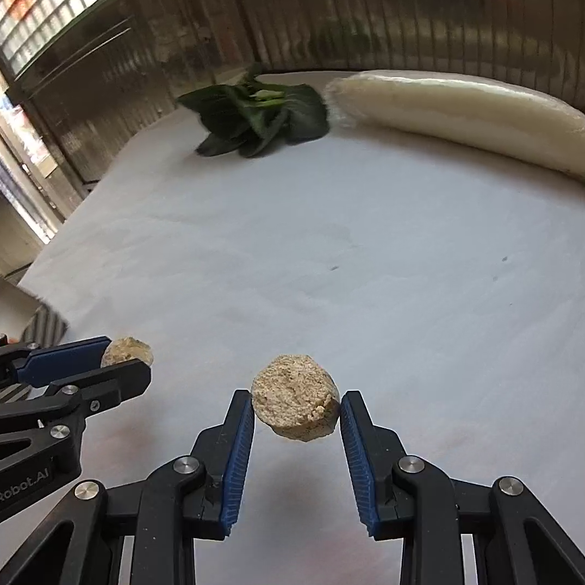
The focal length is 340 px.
- Would shifting the small tan ball-shaped fruit near <295, 397> to the left, in the camera's view, reduce its clearance from the long white radish?
- no
- Which way, right or left, should the view swing so the shot moves off the small tan ball-shaped fruit near <295, 397> and onto the long white radish?
- right
- If objects were handed over in order from the top of the image to the bottom, which of the small tan ball-shaped fruit near <295, 397> or the long white radish would be handed over last?
- the small tan ball-shaped fruit
- A rangefinder aimed at the small tan ball-shaped fruit near <295, 397> accidentally measured the long white radish instead. Is the resulting reading for the small tan ball-shaped fruit near <295, 397> too high or too low?
- too high
- If a sensor reports each object's distance from the lens in meters, which reading would be higher, the small tan ball-shaped fruit near <295, 397> or the long white radish?
- the long white radish
